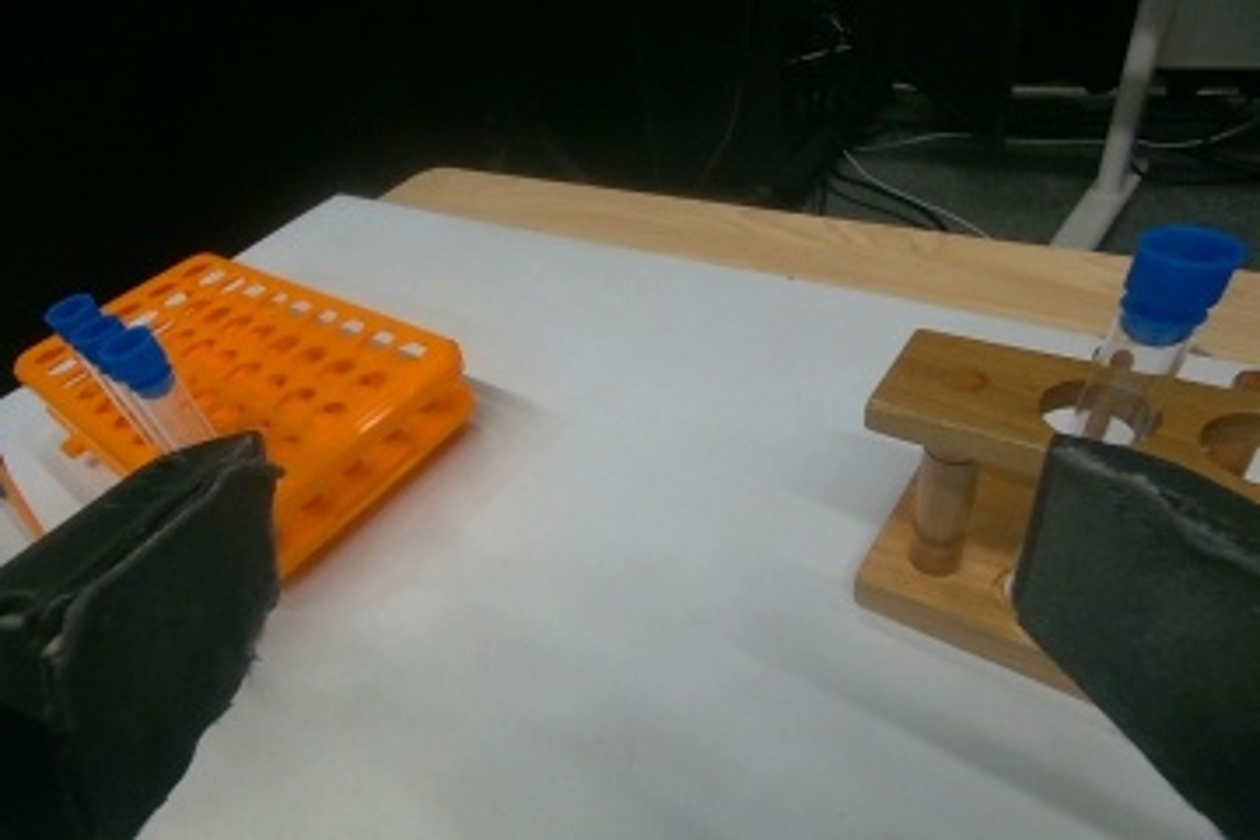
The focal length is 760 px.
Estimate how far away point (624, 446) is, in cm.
32.0
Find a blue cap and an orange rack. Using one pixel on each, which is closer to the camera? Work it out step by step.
Blue cap: pixel (1188, 257), depth ≈ 14.0 cm
Orange rack: pixel (313, 372), depth ≈ 33.0 cm
Compare the depths: 14.0 < 33.0
Answer: blue cap
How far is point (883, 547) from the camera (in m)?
0.237
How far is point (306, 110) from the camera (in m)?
1.258
